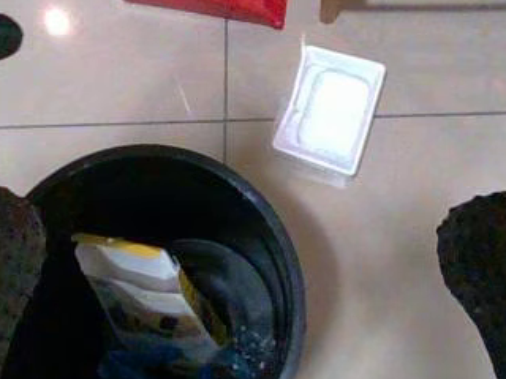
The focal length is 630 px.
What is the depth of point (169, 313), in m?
0.574
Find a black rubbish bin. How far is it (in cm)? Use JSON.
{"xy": [294, 289], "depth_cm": 46.4}
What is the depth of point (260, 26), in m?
0.791
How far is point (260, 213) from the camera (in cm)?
49.8
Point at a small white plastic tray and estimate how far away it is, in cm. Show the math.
Position in the image: (331, 109)
Opposite edges: (290, 98), (371, 123)
Size in the image = √((371 - 290)² + (123 - 98)²) = 85 px
True size ≈ 9.9 cm
Distance = focal length · true size / size in the image = 630 · 9.9 / 85 = 73.4 cm
